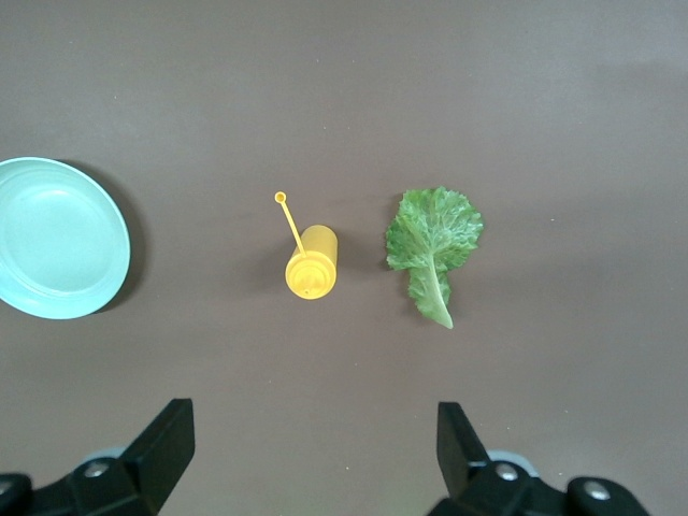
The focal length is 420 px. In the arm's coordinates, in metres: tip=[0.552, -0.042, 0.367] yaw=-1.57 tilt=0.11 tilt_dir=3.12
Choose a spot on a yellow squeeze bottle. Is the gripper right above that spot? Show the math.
Yellow squeeze bottle: at (311, 261)
Going straight down, the gripper lands at: (332, 270)
Gap right in the picture: about -0.019 m
Gap up in the picture: about 0.010 m
Picture right, in the arm's axes = (cos(yaw), sin(yaw)) = (cos(-1.57), sin(-1.57)) = (0.001, -1.000)
Picture up, in the arm's axes = (-sin(yaw), cos(yaw)) = (1.000, 0.001)
Move = gap right * picture right + gap up * picture up = -0.019 * (0.001, -1.000) + 0.010 * (1.000, 0.001) = (0.010, 0.019) m
New position = tip + move = (0.552, -0.042) + (0.010, 0.019) = (0.562, -0.023) m
Length of the move = sqrt(0.010^2 + 0.019^2) = 0.021 m
Lined up (within 0.02 m)? 0.021 >= 0.02, so no
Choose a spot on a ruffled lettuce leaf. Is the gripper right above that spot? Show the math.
Ruffled lettuce leaf: at (433, 247)
Going straight down, the gripper lands at: (332, 270)
Gap right in the picture: about 0.119 m
Gap up in the picture: about -0.004 m
Picture right, in the arm's axes = (cos(yaw), sin(yaw)) = (cos(-1.57), sin(-1.57)) = (0.001, -1.000)
Picture up, in the arm's axes = (-sin(yaw), cos(yaw)) = (1.000, 0.001)
Move = gap right * picture right + gap up * picture up = 0.119 * (0.001, -1.000) + (-0.004) * (1.000, 0.001) = (-0.004, -0.119) m
New position = tip + move = (0.552, -0.042) + (-0.004, -0.119) = (0.548, -0.161) m
Length of the move = sqrt((-0.004)^2 + (-0.119)^2) = 0.119 m
Lined up (within 0.02 m)? 0.119 >= 0.02, so no
